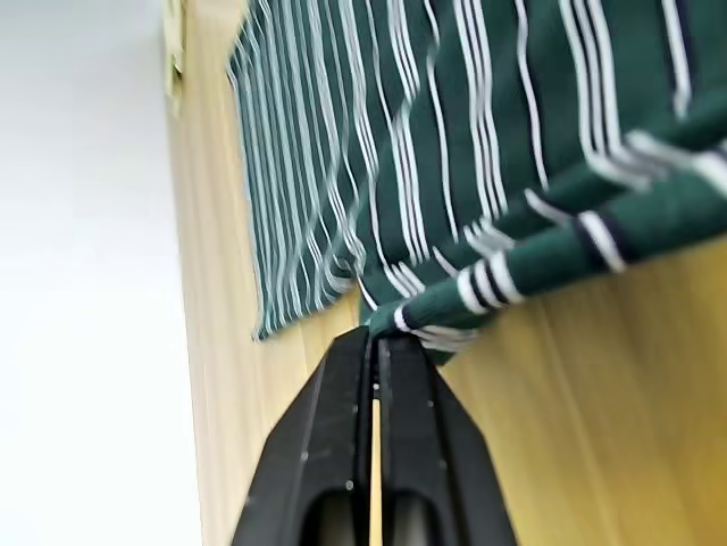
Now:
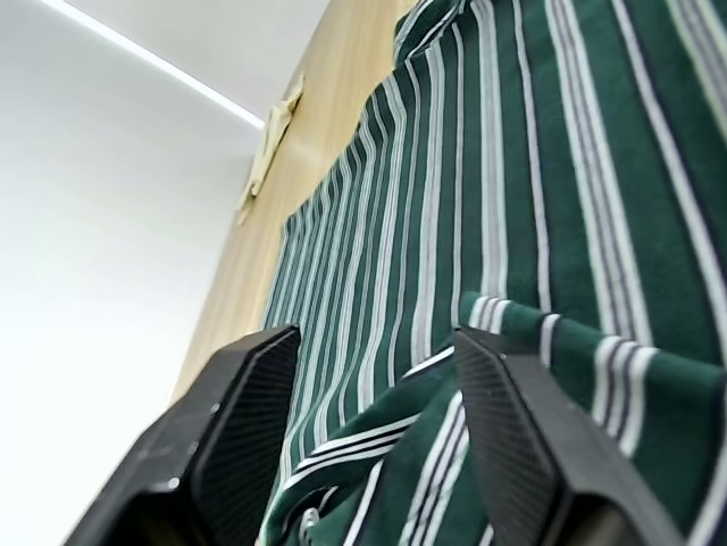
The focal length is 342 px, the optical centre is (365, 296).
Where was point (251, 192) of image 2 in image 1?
[176, 69]
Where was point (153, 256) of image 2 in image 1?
[106, 174]
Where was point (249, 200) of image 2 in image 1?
[176, 81]
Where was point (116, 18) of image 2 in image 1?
out of view
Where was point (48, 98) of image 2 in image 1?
out of view
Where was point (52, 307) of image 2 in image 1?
[33, 248]
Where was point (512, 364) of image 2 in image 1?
on the gripper
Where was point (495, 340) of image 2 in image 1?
on the gripper
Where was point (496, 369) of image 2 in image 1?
on the gripper
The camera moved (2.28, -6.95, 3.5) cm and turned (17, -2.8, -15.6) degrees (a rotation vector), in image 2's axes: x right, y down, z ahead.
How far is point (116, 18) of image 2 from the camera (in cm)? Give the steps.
Same point in image 1: out of view, so can't triangulate
Estimated depth ≈ 80.8 cm
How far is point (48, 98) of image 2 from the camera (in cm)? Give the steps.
Same point in image 1: out of view, so can't triangulate
Estimated depth ≈ 71.0 cm
